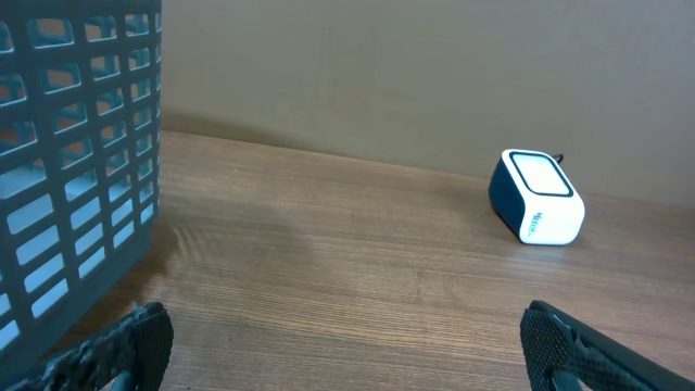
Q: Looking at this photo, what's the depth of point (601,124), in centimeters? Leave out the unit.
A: 57.8
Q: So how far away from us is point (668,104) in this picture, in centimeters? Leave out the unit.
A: 55.8
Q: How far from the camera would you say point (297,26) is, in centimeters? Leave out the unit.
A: 52.2
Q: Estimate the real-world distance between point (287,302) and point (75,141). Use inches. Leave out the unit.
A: 7.9
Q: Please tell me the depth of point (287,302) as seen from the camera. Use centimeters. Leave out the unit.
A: 31.7
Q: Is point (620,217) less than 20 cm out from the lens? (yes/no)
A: no
